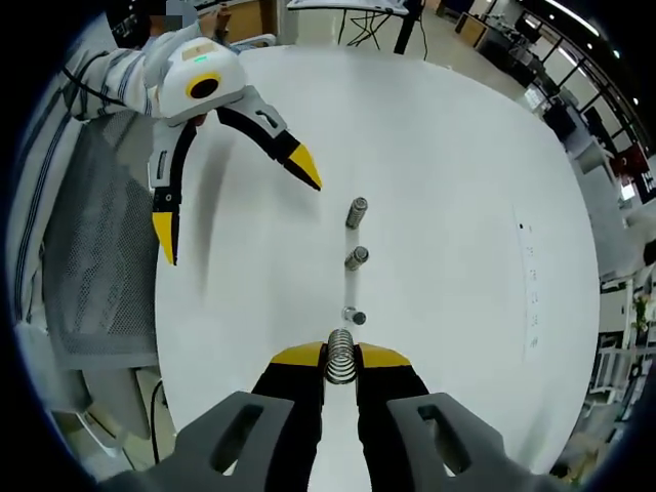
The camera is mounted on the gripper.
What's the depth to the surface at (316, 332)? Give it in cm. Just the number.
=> 22.4
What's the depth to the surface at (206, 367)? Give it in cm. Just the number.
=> 19.9
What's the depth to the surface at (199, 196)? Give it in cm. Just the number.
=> 24.5
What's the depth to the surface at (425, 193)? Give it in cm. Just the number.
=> 27.8
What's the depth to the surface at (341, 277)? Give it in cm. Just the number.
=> 24.1
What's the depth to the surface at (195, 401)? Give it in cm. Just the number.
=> 18.4
